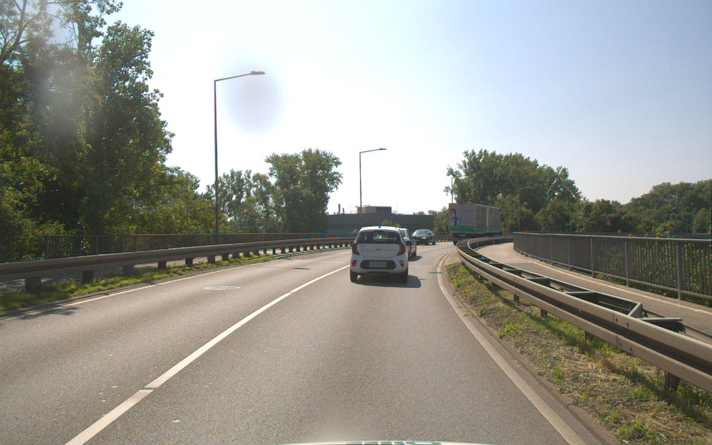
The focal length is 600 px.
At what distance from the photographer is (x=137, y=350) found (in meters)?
7.10

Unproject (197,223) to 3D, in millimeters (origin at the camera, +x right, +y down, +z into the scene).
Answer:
(-8558, 246, 31180)

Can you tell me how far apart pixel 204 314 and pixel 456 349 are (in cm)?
458

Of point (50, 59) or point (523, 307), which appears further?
point (50, 59)

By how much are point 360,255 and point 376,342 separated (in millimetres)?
8319

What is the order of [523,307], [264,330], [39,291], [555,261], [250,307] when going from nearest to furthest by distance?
[264,330]
[523,307]
[250,307]
[39,291]
[555,261]

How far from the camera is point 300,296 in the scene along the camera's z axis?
40.8ft

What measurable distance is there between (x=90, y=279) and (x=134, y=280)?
103 cm

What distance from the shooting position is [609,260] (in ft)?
45.7

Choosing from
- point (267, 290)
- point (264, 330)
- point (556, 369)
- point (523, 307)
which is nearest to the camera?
point (556, 369)

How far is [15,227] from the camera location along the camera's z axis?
1722cm

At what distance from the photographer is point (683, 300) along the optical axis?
9789mm

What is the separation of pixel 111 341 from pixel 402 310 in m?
4.92

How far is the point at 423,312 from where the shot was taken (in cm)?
1042

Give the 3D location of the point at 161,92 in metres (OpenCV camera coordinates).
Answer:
(-7.62, -4.58, 22.78)

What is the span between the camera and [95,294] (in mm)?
12266

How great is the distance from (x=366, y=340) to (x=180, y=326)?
283 cm

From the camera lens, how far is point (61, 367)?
6.09m

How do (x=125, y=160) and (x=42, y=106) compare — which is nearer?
(x=42, y=106)

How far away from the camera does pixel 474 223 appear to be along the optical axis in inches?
2103

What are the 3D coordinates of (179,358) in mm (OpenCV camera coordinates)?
(-2066, 1510, 6783)

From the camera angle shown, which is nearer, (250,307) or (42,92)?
(250,307)

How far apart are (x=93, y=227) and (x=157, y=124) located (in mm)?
4328
